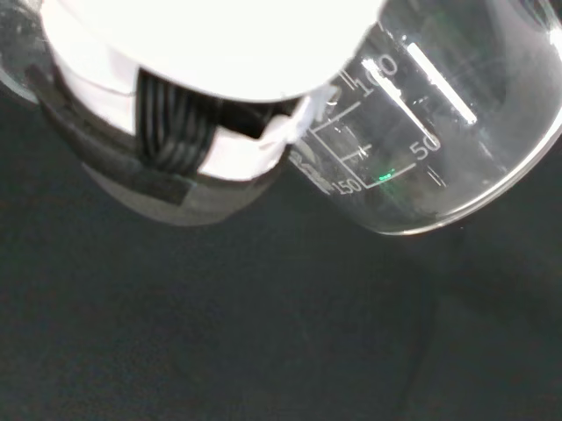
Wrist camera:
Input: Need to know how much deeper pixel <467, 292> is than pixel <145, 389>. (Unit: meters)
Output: approximately 0.107 metres
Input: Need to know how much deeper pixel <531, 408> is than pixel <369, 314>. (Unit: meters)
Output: approximately 0.066 metres
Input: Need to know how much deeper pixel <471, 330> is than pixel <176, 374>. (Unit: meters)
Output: approximately 0.099 metres
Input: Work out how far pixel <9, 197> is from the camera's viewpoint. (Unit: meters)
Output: approximately 0.217 metres
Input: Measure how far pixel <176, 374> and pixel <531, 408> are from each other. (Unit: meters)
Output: approximately 0.259 metres
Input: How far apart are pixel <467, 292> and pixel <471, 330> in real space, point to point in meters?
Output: approximately 0.024 metres
